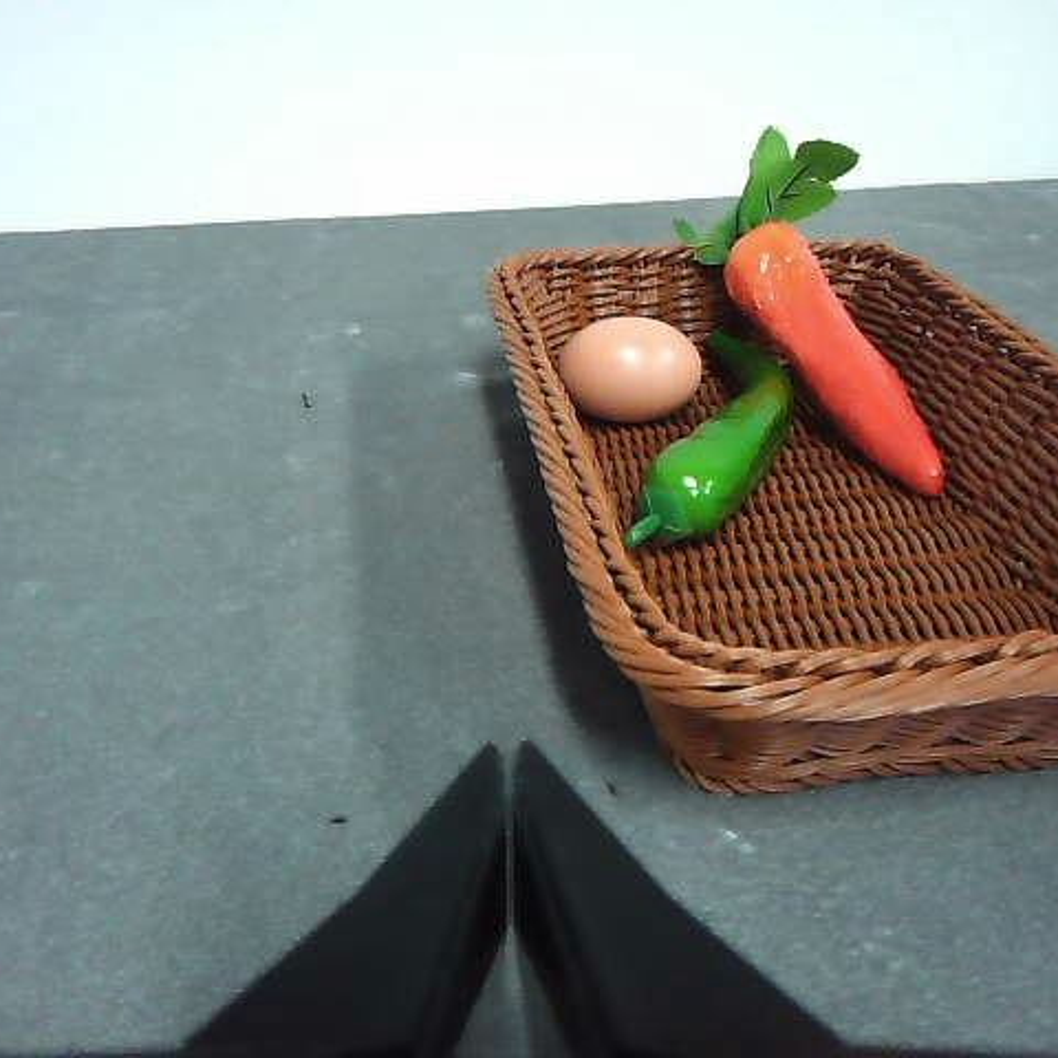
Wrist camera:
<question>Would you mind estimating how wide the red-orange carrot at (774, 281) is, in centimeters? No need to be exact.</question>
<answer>3 cm</answer>
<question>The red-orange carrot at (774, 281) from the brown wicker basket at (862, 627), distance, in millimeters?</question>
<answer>169 mm</answer>
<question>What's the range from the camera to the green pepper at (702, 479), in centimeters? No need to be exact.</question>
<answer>34 cm</answer>
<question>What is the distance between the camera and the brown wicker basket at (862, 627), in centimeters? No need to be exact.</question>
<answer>32 cm</answer>
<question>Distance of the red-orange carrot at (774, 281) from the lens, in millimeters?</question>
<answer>420 mm</answer>
